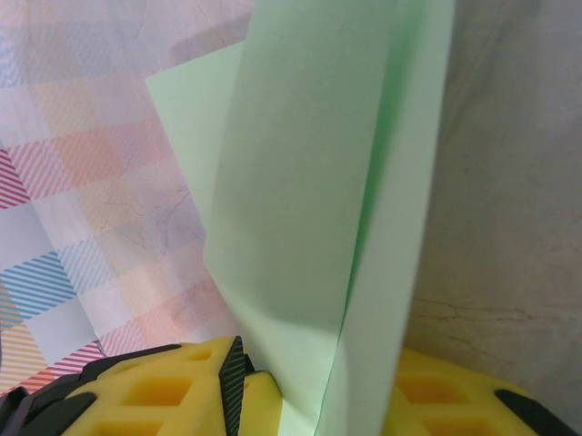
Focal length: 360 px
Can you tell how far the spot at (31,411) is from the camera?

12.6 cm

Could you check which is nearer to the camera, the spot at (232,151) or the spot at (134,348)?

the spot at (232,151)

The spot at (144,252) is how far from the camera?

21.1 cm

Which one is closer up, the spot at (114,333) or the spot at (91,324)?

the spot at (114,333)

